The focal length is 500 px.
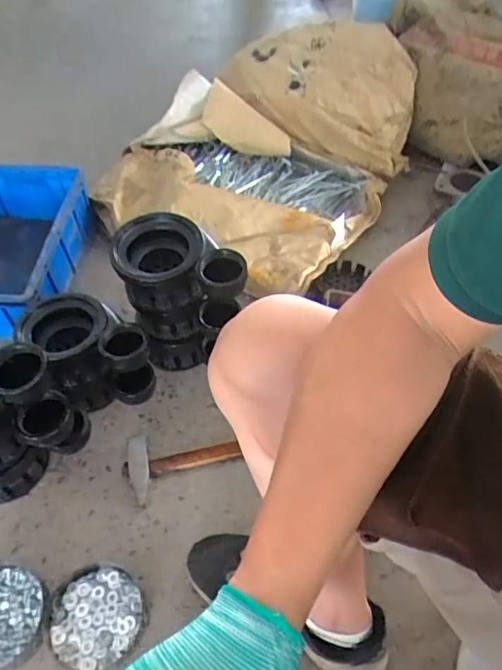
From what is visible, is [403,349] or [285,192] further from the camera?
[285,192]

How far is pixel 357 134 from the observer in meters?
1.186

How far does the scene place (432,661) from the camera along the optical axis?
675mm

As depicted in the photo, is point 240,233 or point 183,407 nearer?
point 183,407

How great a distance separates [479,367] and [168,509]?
560mm

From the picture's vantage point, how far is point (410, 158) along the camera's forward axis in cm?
127.0

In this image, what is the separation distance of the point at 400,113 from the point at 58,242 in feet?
2.832

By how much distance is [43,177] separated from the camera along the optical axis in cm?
110.8

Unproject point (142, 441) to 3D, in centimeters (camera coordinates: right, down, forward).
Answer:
(-18.6, 18.2, 85.5)

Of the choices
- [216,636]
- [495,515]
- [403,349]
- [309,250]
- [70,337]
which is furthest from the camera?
[309,250]

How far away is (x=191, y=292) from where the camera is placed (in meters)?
0.806

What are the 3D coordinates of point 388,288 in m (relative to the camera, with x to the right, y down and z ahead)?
(0.099, -0.033, 0.363)

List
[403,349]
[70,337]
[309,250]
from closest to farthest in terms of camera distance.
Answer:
[403,349] → [70,337] → [309,250]

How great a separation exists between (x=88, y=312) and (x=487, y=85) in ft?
3.444

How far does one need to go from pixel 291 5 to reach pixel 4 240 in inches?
65.09

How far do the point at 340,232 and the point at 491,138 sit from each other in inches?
19.59

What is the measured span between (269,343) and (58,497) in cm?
56.8

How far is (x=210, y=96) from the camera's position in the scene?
3.955 feet

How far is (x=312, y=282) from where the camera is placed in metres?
1.022

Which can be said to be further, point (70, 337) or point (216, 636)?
point (70, 337)

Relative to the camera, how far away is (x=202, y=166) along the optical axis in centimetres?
120.8

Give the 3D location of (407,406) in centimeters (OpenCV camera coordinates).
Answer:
(10.8, 4.9, 34.4)

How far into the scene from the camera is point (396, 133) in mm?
1221
